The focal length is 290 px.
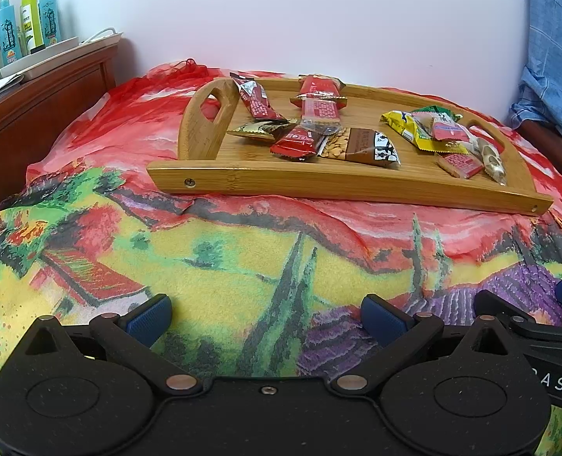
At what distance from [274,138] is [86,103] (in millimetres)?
411

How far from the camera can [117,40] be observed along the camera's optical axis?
1.513 feet

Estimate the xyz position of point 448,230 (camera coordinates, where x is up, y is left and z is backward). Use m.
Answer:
(-0.002, -0.128, -0.196)

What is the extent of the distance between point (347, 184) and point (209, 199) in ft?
0.326

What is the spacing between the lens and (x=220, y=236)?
183 mm

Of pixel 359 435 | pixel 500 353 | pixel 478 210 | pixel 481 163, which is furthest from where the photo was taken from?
pixel 481 163

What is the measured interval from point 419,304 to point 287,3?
583 millimetres

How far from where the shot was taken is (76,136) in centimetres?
33.8

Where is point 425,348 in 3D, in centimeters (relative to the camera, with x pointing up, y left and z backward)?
(-3.7, -4.5, -7.6)

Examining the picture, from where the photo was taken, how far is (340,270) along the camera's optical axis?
0.555ft

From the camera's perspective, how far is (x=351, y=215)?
0.202 metres

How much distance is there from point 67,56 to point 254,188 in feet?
1.456

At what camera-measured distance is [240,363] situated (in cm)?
13.0

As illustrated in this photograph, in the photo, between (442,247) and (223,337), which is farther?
(442,247)

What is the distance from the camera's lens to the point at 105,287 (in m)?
0.153

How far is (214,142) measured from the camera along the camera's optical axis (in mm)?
244

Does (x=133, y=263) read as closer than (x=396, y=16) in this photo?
Yes

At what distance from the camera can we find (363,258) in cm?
17.6

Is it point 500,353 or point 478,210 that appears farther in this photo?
point 478,210

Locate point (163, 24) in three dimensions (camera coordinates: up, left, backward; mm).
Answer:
(444, 249, -479)

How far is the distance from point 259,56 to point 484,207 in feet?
1.729

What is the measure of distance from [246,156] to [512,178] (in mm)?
282

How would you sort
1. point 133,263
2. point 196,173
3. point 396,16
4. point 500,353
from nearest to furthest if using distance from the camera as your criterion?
point 500,353 → point 133,263 → point 196,173 → point 396,16
